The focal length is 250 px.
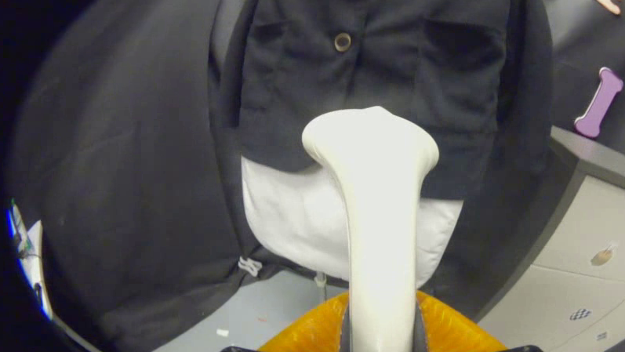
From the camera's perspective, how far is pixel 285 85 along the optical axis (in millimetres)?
301

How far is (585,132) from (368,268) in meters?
0.884

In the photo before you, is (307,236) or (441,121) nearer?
(441,121)

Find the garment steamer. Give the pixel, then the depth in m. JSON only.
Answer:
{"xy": [376, 221], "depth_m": 0.128}

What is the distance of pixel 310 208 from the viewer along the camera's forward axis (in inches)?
12.88

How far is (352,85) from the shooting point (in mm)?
272

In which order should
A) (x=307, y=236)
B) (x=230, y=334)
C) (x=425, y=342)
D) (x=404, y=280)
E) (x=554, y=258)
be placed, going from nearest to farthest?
(x=425, y=342) < (x=404, y=280) < (x=554, y=258) < (x=307, y=236) < (x=230, y=334)

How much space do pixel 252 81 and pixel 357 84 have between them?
6.07 inches

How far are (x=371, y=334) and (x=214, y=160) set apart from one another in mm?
1066

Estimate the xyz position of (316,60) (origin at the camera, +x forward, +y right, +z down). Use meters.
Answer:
(0.274, -0.005, -0.157)

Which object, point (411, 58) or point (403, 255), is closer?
point (403, 255)

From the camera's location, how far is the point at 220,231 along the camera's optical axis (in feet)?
3.895

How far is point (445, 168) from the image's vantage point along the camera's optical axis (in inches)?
9.33

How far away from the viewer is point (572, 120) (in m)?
0.436

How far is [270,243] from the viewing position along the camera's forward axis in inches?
16.07

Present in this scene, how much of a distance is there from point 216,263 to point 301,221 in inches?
43.79

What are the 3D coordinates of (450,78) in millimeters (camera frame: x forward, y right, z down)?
(213, 132, -119)

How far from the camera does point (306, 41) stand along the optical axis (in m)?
0.274
